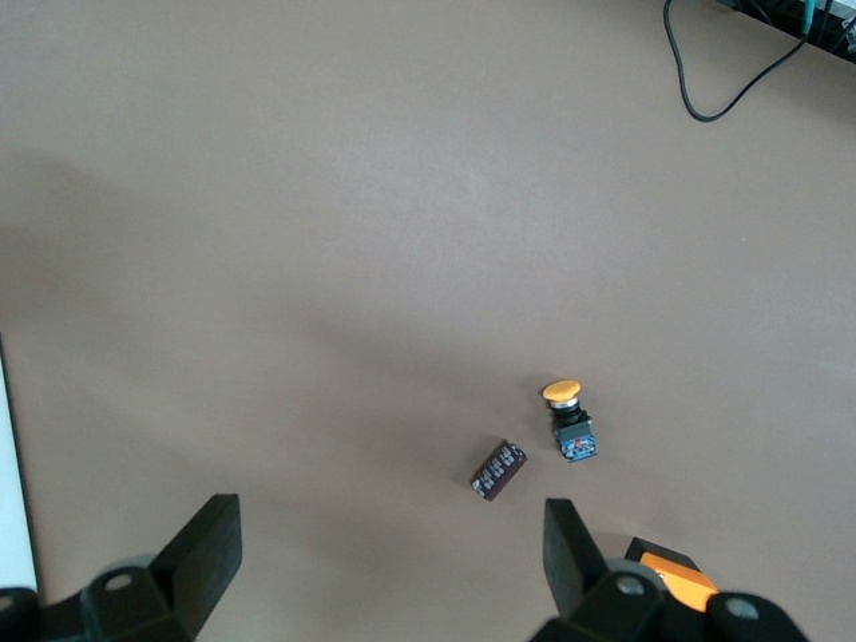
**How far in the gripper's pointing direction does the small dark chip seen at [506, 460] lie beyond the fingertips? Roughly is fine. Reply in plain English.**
Along where the gripper points, the separation between its tips and the small dark chip seen at [506, 460] is 37 centimetres.

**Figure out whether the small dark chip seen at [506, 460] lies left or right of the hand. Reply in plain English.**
Horizontally, the small dark chip seen at [506, 460] is offset from the gripper to the right.

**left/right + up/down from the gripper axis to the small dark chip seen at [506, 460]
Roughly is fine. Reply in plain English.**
To line the gripper up with the small dark chip seen at [506, 460] in its own frame, it should move 9 centimetres right and 13 centimetres down.

